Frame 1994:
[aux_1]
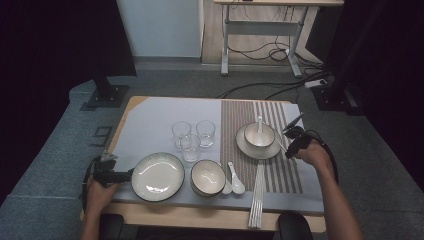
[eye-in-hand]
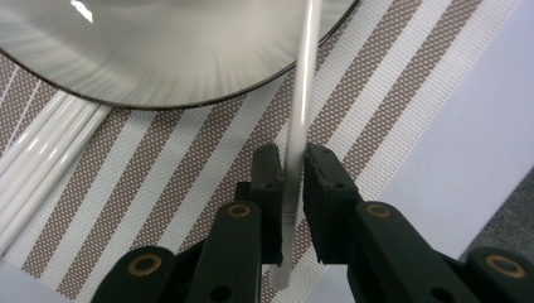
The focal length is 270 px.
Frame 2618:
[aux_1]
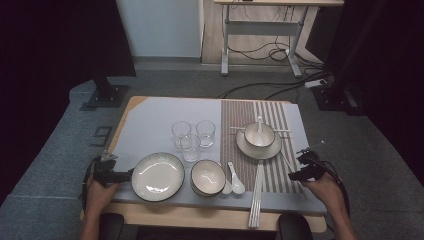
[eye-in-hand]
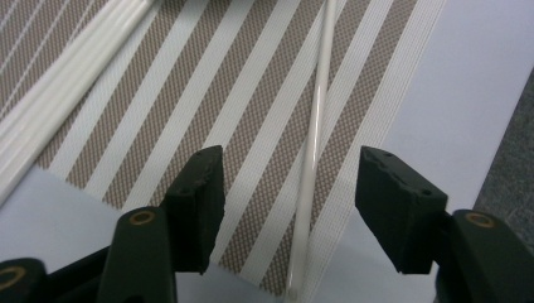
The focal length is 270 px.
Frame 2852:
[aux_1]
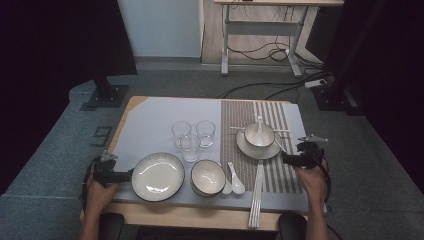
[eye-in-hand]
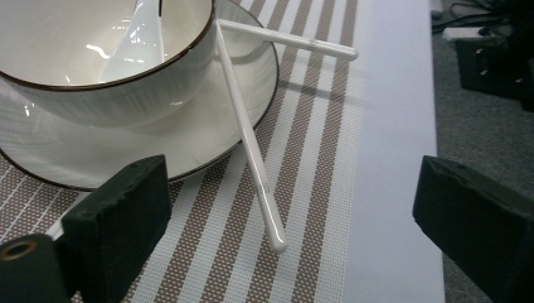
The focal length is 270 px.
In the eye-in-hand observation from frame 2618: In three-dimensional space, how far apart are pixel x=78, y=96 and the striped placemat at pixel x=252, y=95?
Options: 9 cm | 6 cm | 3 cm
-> 9 cm
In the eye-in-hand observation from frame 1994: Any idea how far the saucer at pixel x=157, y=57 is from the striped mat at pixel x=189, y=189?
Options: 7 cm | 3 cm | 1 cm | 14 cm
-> 7 cm
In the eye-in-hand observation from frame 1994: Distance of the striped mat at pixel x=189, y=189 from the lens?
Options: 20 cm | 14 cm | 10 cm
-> 14 cm
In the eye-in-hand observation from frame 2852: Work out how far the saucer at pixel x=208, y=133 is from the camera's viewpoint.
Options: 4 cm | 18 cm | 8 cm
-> 18 cm
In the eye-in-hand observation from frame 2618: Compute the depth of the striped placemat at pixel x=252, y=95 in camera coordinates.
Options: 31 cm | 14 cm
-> 14 cm
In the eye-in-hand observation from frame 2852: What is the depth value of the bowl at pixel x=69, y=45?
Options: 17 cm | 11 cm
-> 17 cm
